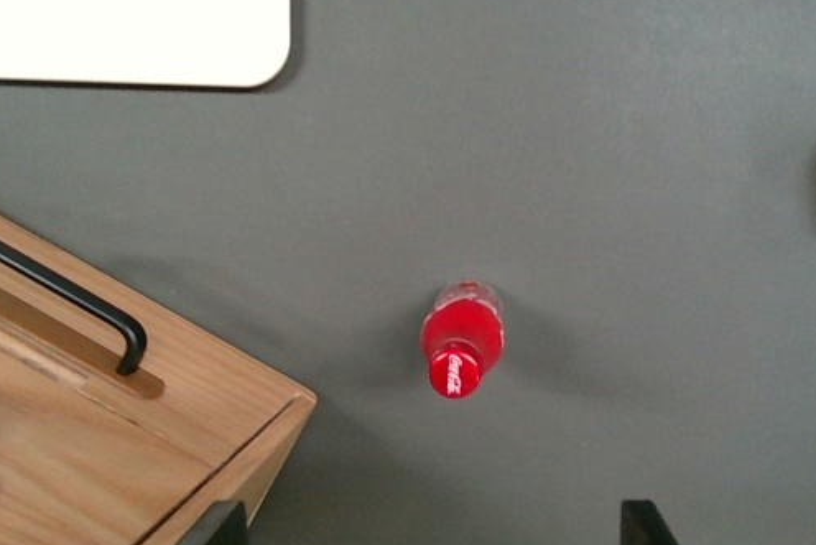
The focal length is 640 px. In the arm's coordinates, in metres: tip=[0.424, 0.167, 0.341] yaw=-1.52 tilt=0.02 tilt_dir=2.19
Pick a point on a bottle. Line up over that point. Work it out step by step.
Bottle: at (464, 323)
Spot straight below the gripper: (455, 353)
Gap right in the picture ~ 0.003 m
Gap up in the picture ~ 0.006 m
Picture right, in the arm's axes = (cos(yaw), sin(yaw)) = (cos(-1.52), sin(-1.52)) = (0.051, -0.999)
Picture up, in the arm's axes = (-sin(yaw), cos(yaw)) = (0.999, 0.051)
Move = gap right * picture right + gap up * picture up = 0.003 * (0.051, -0.999) + 0.006 * (0.999, 0.051) = (0.006, -0.003) m
New position = tip + move = (0.424, 0.167) + (0.006, -0.003) = (0.430, 0.164) m
Length of the move = sqrt(0.006**2 + (-0.003)**2) = 0.007 m
Already lined up (within 0.02 m)? 0.007 < 0.02, so yes
